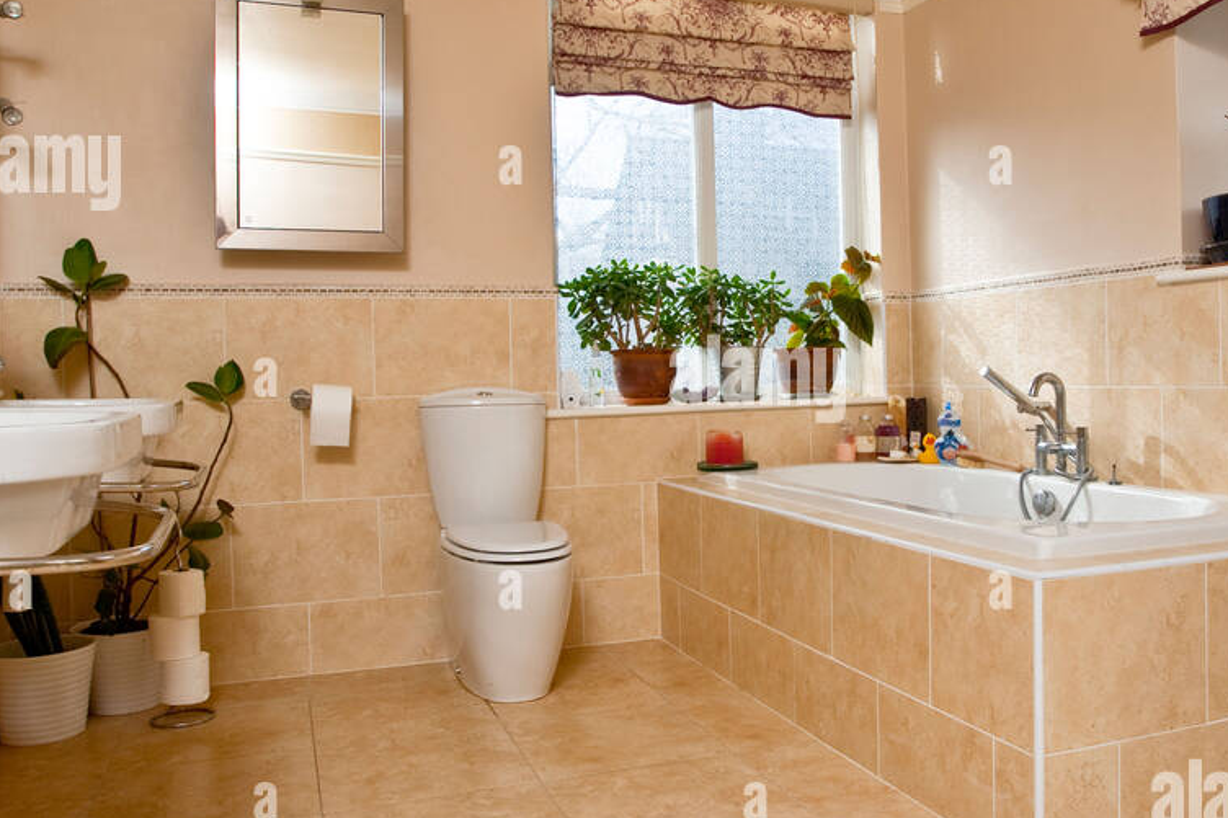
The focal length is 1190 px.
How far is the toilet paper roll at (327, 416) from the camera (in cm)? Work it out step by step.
Edge pixels: (330, 384), (330, 448)
True size ≈ 18.4 cm
Apparent size = 448 - 384 = 64 px
Depth = focal length * true size / apparent size = 1190 * 18.4 / 64 = 342.1 cm
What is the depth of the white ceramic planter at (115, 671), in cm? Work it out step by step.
Edge pixels: (119, 632), (119, 716)
True size ≈ 22.2 cm
Apparent size = 716 - 632 = 84 px
Depth = focal length * true size / apparent size = 1190 * 22.2 / 84 = 314.5 cm
